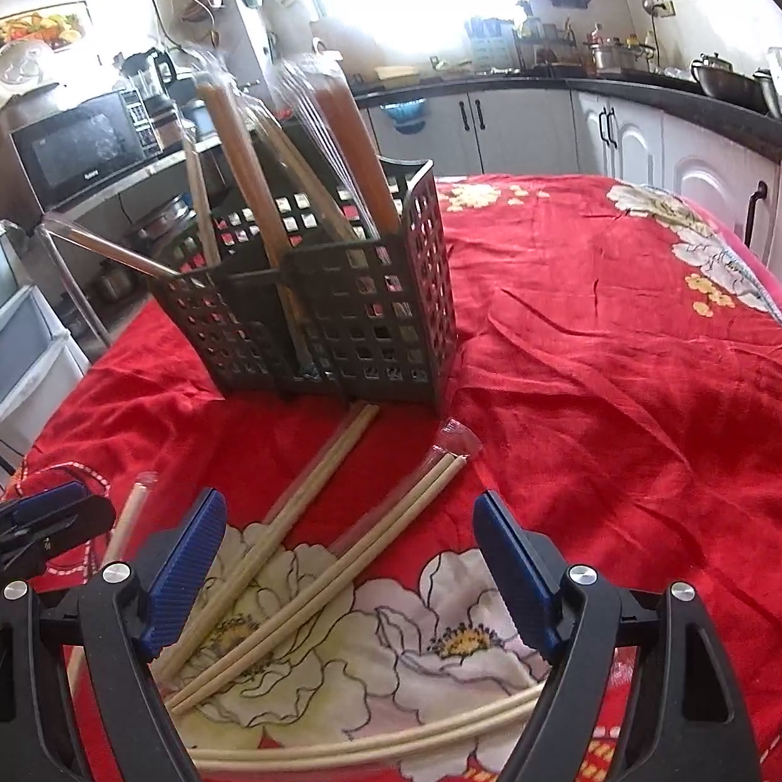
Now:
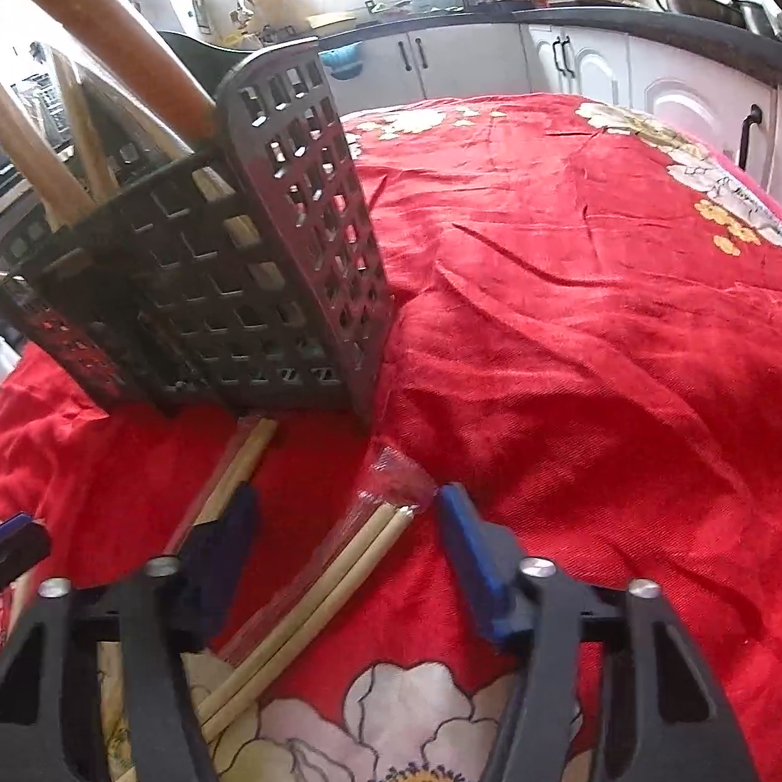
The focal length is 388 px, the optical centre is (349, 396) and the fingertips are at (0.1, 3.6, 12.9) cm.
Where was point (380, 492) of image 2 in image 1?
[446, 446]
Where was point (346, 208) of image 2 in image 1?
[440, 274]
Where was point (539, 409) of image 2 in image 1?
[546, 402]
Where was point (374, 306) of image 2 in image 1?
[448, 339]
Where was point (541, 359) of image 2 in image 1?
[550, 375]
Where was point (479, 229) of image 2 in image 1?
[519, 294]
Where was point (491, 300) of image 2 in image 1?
[522, 341]
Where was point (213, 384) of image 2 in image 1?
[336, 377]
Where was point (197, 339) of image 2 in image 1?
[339, 343]
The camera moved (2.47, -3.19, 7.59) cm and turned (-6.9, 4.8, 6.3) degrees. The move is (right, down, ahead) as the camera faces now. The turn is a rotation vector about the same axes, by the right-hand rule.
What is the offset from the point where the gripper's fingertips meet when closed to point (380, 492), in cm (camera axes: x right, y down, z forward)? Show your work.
Same point in image 1: (446, 446)
Lens distortion: small
Without the rotation = (446, 446) rotated by (6.9, -4.8, -6.3) degrees = (414, 390)
Parallax in y = 390 − 492 = -102 px
Pixels from centre = 390 − 396 = -6 px
Depth = (focal length × move down − pixels from centre × move ahead) ÷ parallax = (388 × (-3.19) − (-6) × 7.59) ÷ (-102) = (-1237.72 − (-45.54)) ÷ (-102) = -1192.18 ÷ (-102) = 11.7 cm
Right of the camera = (x − centre x) × depth ÷ focal length = (380 − 349) × 11.7 ÷ 388 = 0.9 cm
Down from the camera = (y − centre y) × depth ÷ focal length = (492 − 396) × 11.7 ÷ 388 = 2.9 cm
Offset = (right, down, depth) − fingertips = (0.9, 2.9, 11.7) − (0.1, 3.6, 12.9) = (0.8, -0.7, -1.2) cm
Would the fingertips close on that exact spot? yes
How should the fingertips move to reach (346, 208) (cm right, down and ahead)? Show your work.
Same point in image 1: (440, 274)
Lens distortion: too large to triangulate
Estimated depth ≈ 11.7 cm
Right of the camera ≈ -0.1 cm
Down from the camera ≈ -6.2 cm
Offset = (right, down, depth) − fingertips = (-0.1, -6.2, 11.7) − (0.1, 3.6, 12.9) = (-0.2, -9.8, -1.2) cm
Would the fingertips close on that exact spot? no
